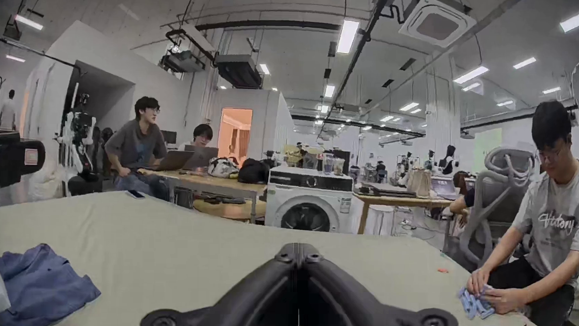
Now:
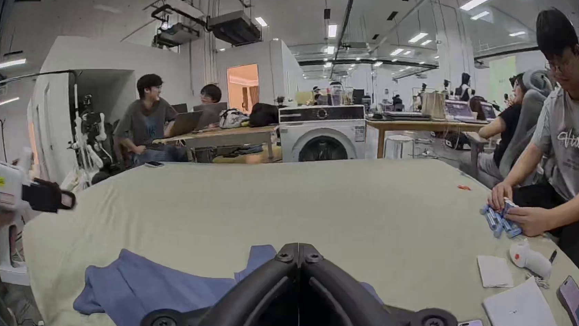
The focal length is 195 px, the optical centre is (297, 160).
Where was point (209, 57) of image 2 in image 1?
[209, 92]
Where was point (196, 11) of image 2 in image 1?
[207, 45]
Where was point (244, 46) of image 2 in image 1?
[244, 90]
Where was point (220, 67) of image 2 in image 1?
[217, 104]
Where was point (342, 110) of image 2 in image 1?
[332, 181]
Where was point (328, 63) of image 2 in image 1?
[320, 121]
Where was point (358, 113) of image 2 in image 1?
[346, 186]
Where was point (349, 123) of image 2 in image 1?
[336, 194]
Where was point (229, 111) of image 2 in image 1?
[220, 159]
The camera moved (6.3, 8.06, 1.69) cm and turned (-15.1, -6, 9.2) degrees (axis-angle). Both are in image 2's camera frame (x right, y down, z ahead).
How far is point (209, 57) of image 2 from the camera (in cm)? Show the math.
Same point in image 1: (209, 92)
Lens distortion: too large to triangulate
Estimated depth ≈ 545.2 cm
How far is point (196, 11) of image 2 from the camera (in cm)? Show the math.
Same point in image 1: (207, 45)
Lens distortion: too large to triangulate
Estimated depth ≈ 328.1 cm
